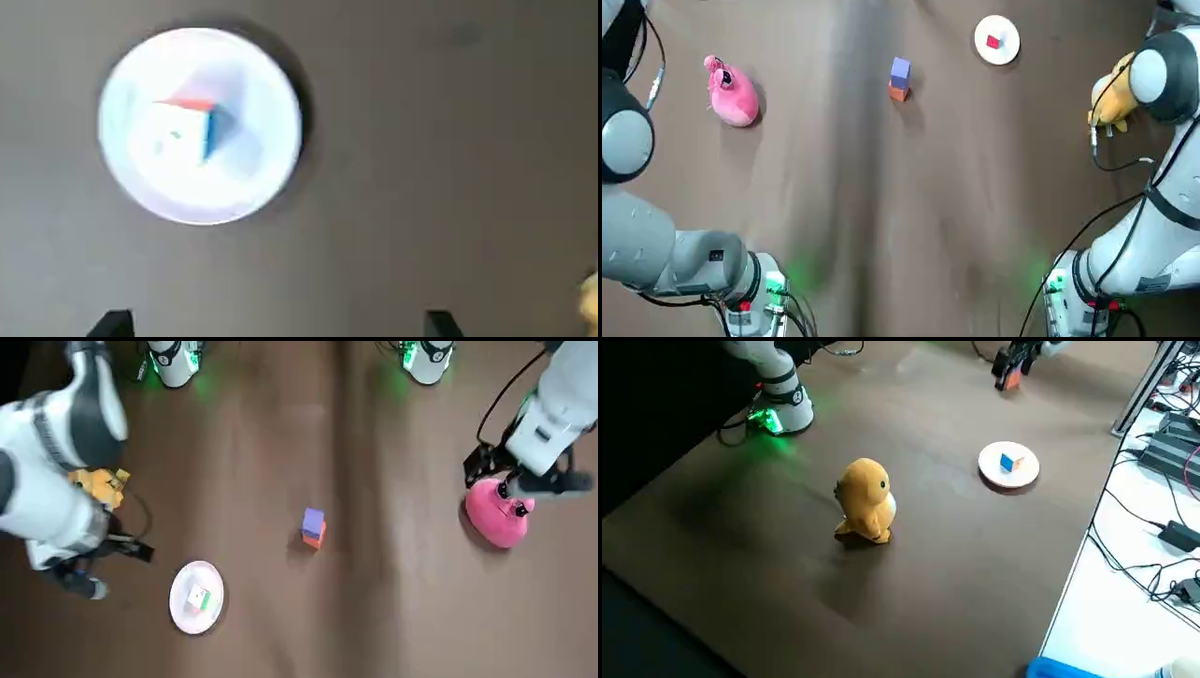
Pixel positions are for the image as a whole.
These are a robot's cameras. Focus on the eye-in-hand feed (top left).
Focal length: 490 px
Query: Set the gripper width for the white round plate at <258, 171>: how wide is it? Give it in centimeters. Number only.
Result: 20.4
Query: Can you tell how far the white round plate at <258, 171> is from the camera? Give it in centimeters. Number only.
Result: 47.2
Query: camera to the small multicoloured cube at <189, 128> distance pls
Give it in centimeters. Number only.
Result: 42.4
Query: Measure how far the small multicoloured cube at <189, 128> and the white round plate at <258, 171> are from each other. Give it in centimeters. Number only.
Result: 8.4
